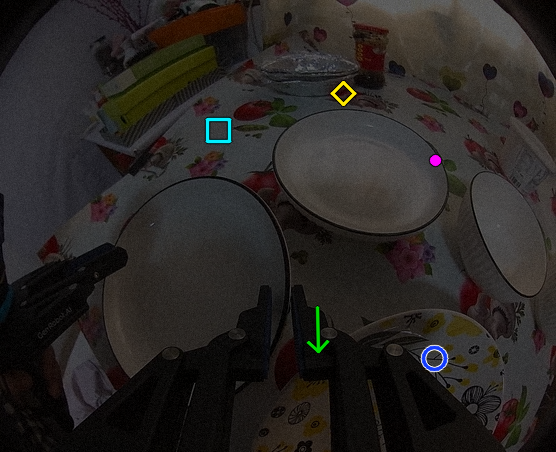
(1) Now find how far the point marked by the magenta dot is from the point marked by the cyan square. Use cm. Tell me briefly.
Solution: Straight line: 29.4 centimeters.
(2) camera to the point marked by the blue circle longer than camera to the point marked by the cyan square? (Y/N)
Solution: N.
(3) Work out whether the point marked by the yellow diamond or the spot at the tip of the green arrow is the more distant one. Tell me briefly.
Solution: Farther: the point marked by the yellow diamond
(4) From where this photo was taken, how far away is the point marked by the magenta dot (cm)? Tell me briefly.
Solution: The camera is 16.8 centimeters from the point marked by the magenta dot.
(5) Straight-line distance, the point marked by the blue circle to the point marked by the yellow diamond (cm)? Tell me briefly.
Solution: They're about 39.3 centimeters apart.
